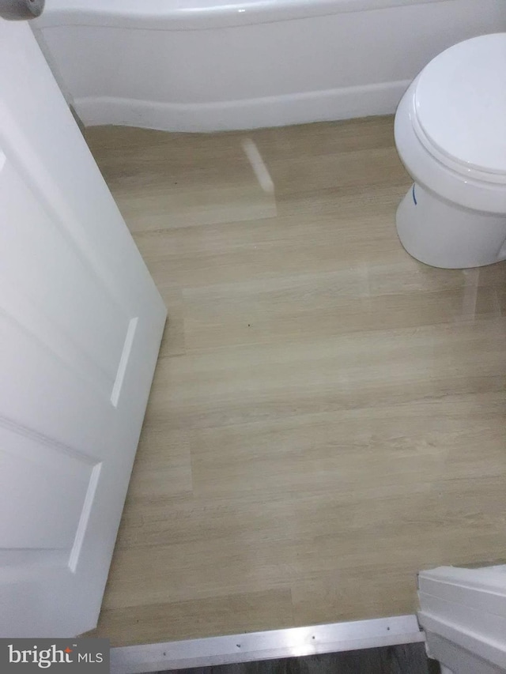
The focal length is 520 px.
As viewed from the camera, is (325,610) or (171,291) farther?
(171,291)

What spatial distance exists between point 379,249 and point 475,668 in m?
0.94

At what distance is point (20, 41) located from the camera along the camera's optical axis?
2.03 ft

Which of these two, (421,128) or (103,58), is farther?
(103,58)

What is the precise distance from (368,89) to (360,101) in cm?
4

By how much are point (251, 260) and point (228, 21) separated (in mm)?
575

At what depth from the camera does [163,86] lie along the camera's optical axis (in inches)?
56.6

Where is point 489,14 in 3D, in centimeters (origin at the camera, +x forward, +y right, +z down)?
(129, 59, -80)

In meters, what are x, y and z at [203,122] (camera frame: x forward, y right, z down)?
(1.53, -0.15, -0.63)

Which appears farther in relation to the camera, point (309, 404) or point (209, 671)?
point (309, 404)

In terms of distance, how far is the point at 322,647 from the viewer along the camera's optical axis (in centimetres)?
99

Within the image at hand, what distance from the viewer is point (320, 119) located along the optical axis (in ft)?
5.04

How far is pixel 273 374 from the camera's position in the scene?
1.24 metres

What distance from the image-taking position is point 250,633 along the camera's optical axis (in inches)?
40.6

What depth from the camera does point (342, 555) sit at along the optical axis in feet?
3.54

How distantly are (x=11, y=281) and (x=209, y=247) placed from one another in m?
0.80

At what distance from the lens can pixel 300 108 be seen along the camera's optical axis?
59.1 inches

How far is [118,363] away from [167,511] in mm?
355

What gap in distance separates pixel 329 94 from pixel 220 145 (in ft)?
1.12

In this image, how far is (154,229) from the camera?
4.70ft

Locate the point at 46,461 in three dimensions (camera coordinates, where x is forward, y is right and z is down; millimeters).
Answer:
(769, -308, 185)

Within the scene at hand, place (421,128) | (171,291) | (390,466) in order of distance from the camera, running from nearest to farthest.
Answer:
(421,128), (390,466), (171,291)

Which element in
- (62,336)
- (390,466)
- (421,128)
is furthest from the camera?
(390,466)
